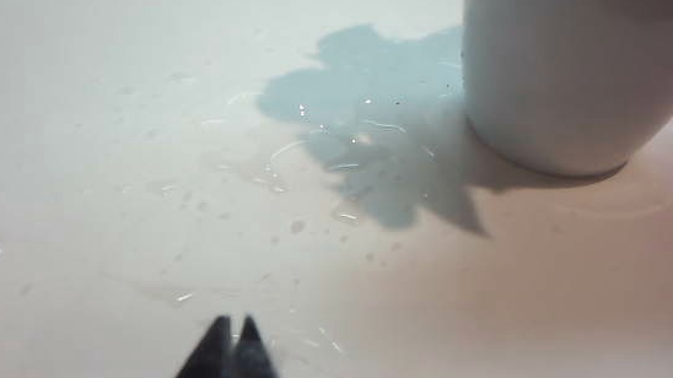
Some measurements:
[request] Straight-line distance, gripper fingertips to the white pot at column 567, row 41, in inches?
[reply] 7.6 in.
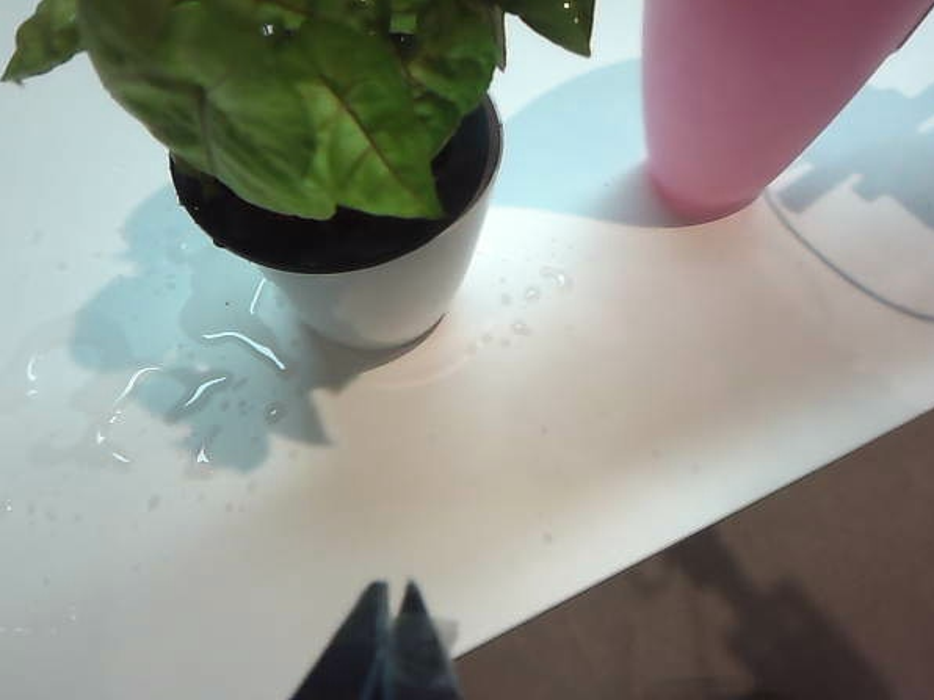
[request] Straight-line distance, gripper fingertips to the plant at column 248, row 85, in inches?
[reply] 4.7 in.
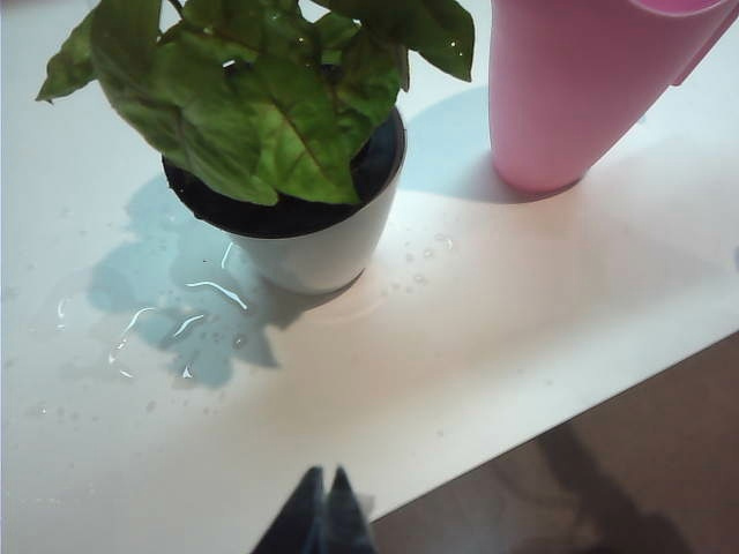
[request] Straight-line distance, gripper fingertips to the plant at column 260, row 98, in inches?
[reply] 5.8 in.
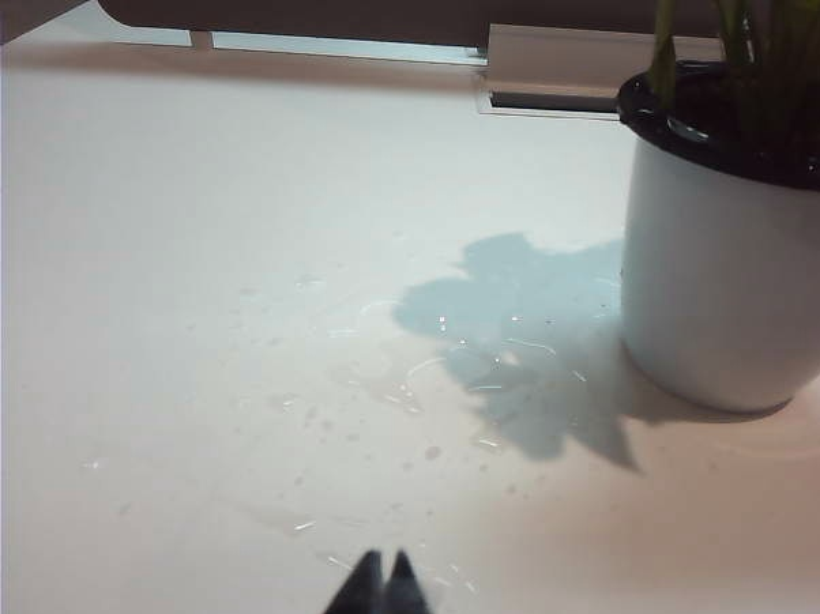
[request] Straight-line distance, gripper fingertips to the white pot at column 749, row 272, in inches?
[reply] 7.6 in.
